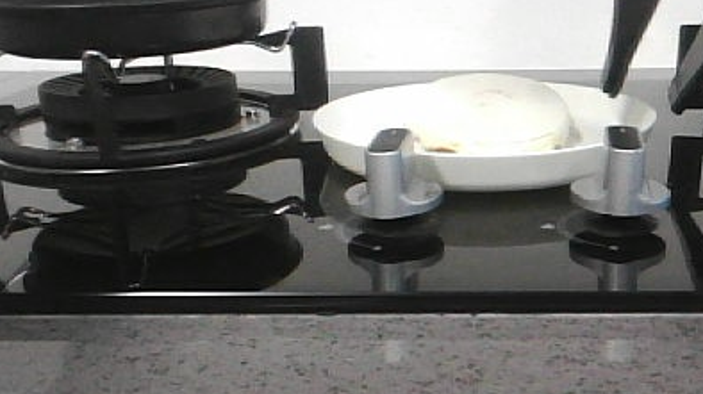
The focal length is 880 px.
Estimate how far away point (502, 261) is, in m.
0.857
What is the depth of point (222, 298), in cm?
31.3
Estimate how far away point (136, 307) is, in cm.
31.3
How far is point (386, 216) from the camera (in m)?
0.349
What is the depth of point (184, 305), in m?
0.312
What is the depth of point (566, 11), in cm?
76.4
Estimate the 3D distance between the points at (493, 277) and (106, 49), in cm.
48.4
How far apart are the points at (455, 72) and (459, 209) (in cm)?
41.6
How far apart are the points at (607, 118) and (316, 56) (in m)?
0.178
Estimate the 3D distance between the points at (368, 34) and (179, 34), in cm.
35.1
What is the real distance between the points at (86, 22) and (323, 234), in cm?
42.5
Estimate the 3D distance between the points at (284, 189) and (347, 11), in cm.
17.3
